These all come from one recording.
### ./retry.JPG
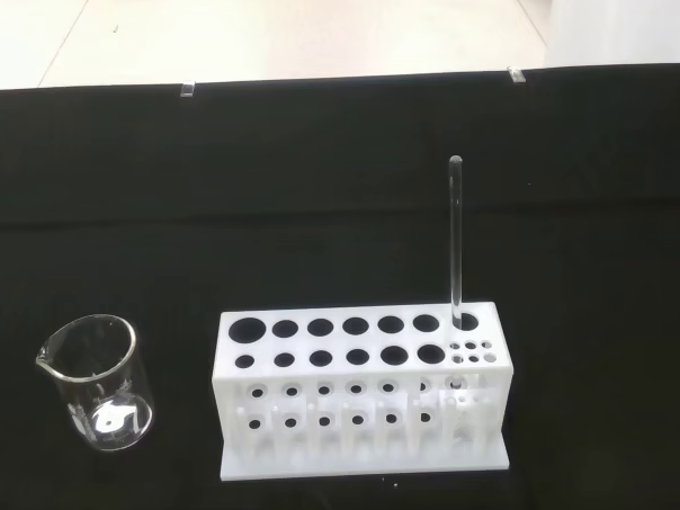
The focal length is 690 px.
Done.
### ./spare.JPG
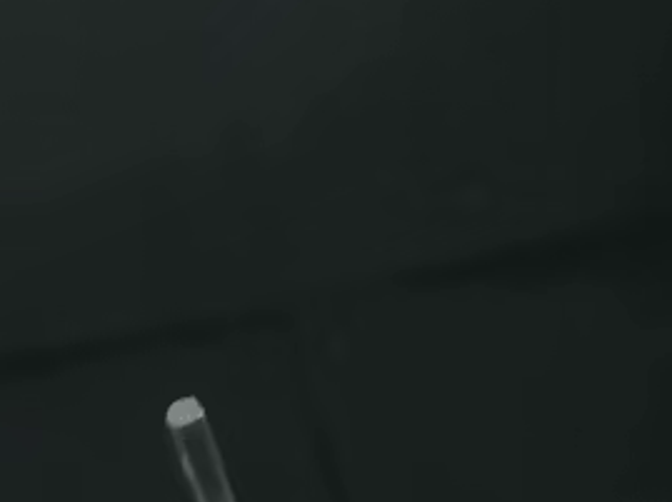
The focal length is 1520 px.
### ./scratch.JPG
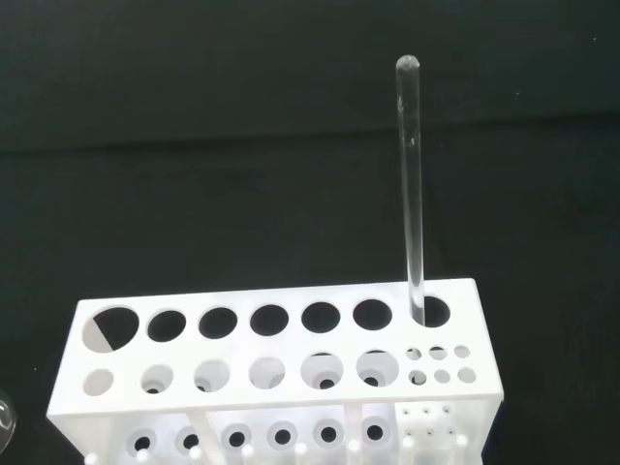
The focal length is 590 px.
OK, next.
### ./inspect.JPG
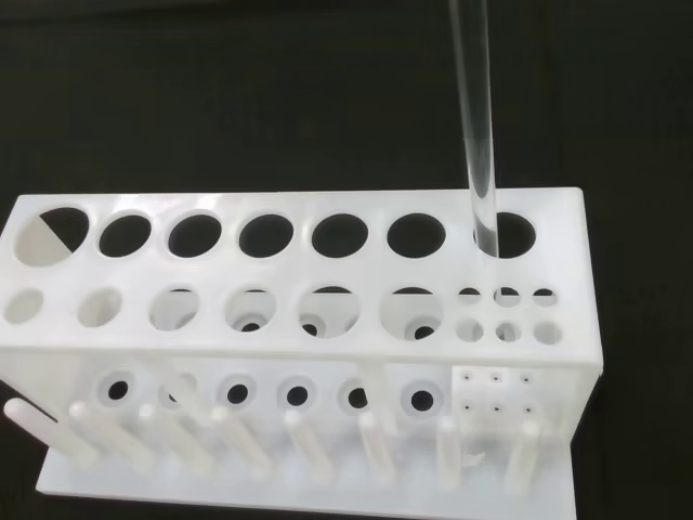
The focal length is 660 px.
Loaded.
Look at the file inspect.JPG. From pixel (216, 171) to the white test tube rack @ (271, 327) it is 18 centimeters.
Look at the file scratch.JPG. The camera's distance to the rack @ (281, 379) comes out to 31 centimeters.
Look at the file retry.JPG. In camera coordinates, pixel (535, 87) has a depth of 100 centimeters.
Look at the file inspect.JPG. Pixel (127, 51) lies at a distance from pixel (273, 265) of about 28 centimeters.
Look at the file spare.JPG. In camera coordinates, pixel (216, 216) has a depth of 71 centimeters.
